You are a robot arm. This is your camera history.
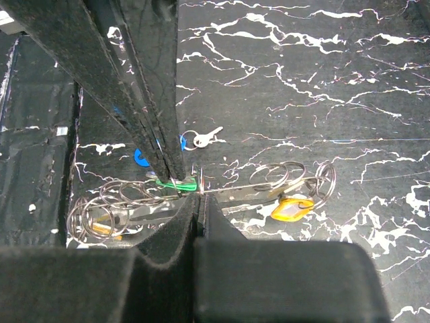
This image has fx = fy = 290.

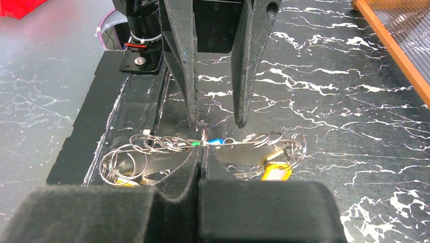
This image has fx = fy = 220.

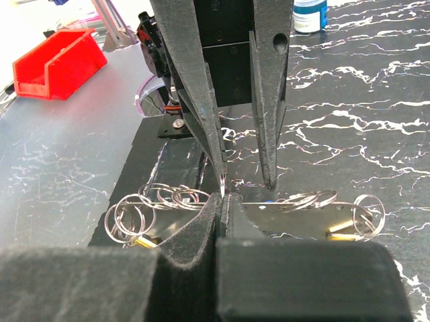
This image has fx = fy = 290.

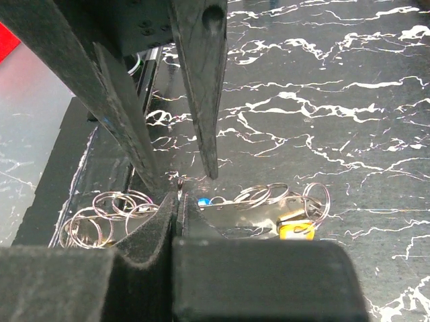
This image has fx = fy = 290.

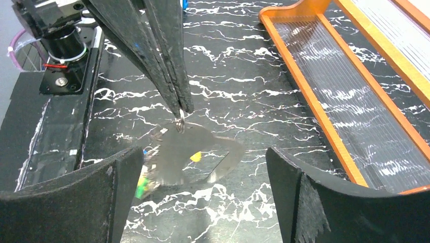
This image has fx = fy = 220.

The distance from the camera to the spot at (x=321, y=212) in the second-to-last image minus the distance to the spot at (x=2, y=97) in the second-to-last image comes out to -0.196 meters.
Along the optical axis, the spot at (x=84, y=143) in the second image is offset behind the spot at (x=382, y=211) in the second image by 0.046 meters.
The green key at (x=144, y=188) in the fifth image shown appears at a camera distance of 0.323 meters.
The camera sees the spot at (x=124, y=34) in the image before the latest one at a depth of 0.141 meters.
